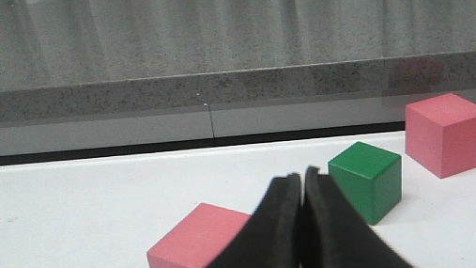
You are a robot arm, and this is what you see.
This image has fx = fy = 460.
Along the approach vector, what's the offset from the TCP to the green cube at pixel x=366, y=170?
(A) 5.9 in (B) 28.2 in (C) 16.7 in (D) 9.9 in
D
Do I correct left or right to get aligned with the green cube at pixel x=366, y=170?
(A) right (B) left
A
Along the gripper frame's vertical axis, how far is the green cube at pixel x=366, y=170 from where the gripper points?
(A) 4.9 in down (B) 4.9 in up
A
